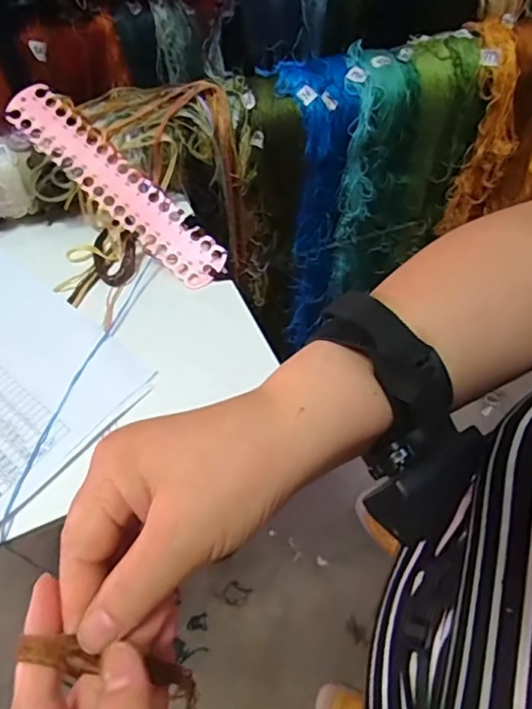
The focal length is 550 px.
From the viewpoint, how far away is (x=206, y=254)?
587 mm

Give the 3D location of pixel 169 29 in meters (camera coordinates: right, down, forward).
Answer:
(-0.128, -0.429, 0.660)

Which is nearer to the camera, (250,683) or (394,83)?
(394,83)

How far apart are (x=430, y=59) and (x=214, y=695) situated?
123.6 cm

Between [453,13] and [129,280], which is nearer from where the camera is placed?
[129,280]

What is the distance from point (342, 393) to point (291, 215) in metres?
0.523

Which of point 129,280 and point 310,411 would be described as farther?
point 129,280

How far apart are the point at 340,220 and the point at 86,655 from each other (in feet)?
2.128

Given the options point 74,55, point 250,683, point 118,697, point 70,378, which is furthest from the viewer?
point 250,683

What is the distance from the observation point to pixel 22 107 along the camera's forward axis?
564 mm

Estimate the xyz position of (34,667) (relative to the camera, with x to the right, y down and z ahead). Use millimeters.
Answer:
(-91, 119, 224)

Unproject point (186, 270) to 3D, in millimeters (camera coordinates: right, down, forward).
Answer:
(-89, -97, 585)

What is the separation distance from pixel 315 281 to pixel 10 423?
513mm

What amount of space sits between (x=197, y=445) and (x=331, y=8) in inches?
28.22

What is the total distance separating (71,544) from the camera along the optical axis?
0.768 feet

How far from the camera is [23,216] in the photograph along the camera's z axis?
2.038 feet

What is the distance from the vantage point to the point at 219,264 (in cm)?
59.0

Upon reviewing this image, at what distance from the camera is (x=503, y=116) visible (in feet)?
2.315

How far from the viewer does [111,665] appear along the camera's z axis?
0.742ft

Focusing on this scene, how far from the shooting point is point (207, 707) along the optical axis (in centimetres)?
119.7

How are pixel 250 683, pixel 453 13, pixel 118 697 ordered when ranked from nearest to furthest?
1. pixel 118 697
2. pixel 453 13
3. pixel 250 683

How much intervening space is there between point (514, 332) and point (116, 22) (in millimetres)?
626

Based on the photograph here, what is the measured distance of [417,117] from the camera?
0.671 metres
